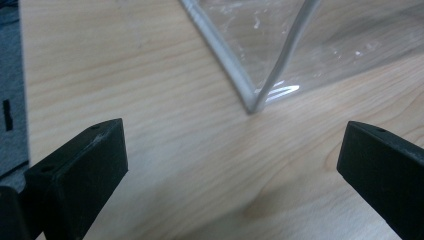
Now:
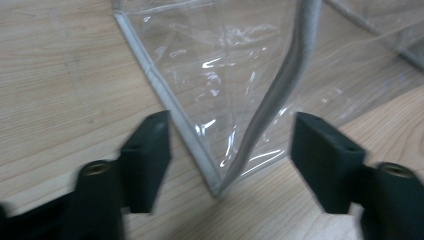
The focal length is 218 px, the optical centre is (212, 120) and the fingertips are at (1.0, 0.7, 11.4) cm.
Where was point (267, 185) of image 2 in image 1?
[298, 109]
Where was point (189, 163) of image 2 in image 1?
[227, 85]
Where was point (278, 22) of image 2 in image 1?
out of view
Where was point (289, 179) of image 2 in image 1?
[319, 107]
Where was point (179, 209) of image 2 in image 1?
[218, 119]
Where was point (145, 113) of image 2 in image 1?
[188, 43]
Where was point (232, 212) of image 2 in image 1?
[265, 126]
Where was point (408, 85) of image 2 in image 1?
out of view
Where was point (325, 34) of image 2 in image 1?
out of view
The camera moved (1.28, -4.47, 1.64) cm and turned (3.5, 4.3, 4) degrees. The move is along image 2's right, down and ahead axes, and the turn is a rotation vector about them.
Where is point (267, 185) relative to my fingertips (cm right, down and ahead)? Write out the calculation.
Match in image 1: (298, 109)
Lens distortion: small
Corrected for the turn = (298, 109) rotated by (-3.5, -4.3, -4) degrees = (279, 117)
Parallax in y = 117 - 185 = -68 px
Pixels from centre = 117 - 120 = -3 px
Depth = (focal length * move down - pixels from centre * move ahead) / parallax = (218 * (-4.47) - (-3) * 1.64) / (-68) = (-974.46 - (-4.92)) / (-68) = -969.54 / (-68) = 14.3 cm
Right of the camera = (x - centre x) * depth / focal length = (267 - 212) * 14.3 / 218 = 3.6 cm
Down from the camera = (y - centre y) * depth / focal length = (185 - 120) * 14.3 / 218 = 4.3 cm
From the fingertips = (right, down, depth) - fingertips = (3.6, 4.3, 14.3) - (1.0, 0.7, 11.4) = (2.6, 3.6, 2.9) cm
If I closed now, would that point be between the fingertips? no
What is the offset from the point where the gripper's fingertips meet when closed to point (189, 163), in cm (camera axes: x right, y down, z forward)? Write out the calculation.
Match in image 1: (227, 85)
Lens distortion: small
Corrected for the turn = (227, 85) rotated by (-3.5, -4.3, -4) degrees = (209, 98)
Parallax in y = 98 - 163 = -65 px
Pixels from centre = 98 - 120 = -22 px
Depth = (focal length * move down - pixels from centre * move ahead) / parallax = (218 * (-4.47) - (-22) * 1.64) / (-65) = (-974.46 - (-36.08)) / (-65) = -938.38 / (-65) = 14.4 cm
Right of the camera = (x - centre x) * depth / focal length = (189 - 212) * 14.4 / 218 = -1.5 cm
Down from the camera = (y - centre y) * depth / focal length = (163 - 120) * 14.4 / 218 = 2.8 cm
From the fingertips = (right, down, depth) - fingertips = (-1.5, 2.8, 14.4) - (1.0, 0.7, 11.4) = (-2.5, 2.1, 3.0) cm
If I closed now, would that point be between the fingertips? no
